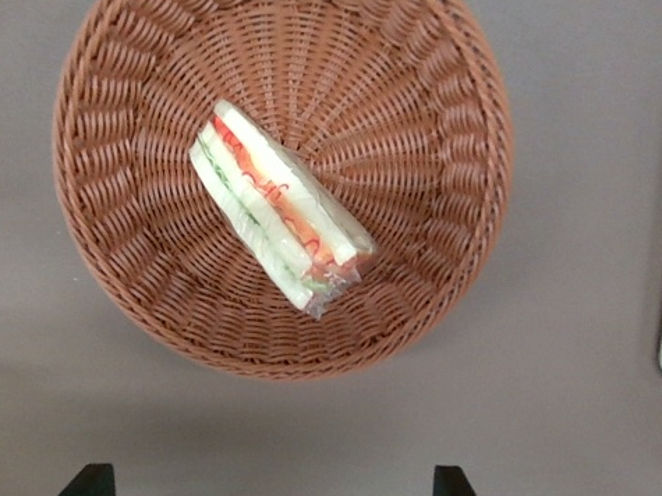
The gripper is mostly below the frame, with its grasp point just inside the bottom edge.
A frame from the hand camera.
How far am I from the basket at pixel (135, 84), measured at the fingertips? 30.1cm
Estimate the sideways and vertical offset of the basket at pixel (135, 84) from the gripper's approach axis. left by 10.9cm, up by 16.2cm
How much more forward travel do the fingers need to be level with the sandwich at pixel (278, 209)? 16.2cm
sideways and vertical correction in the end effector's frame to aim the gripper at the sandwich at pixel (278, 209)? left by 1.0cm, up by 7.8cm
